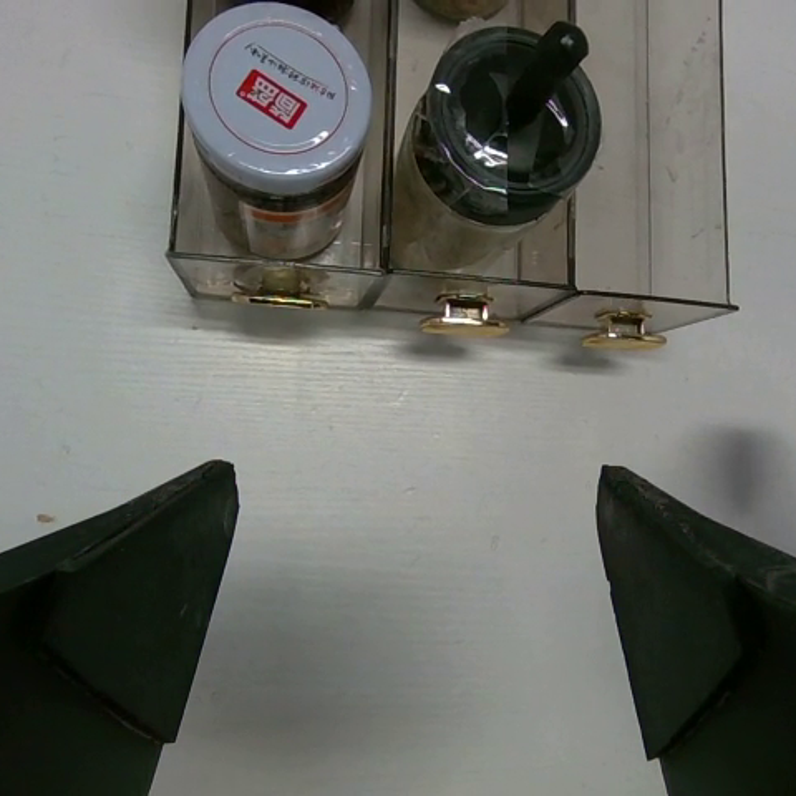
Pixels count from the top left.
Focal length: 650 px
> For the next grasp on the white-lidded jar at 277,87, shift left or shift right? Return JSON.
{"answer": "left"}
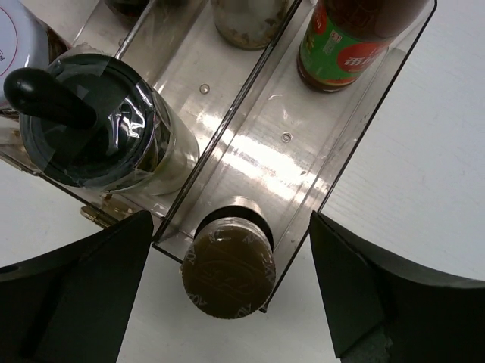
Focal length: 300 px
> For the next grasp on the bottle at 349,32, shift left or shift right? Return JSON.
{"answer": "right"}
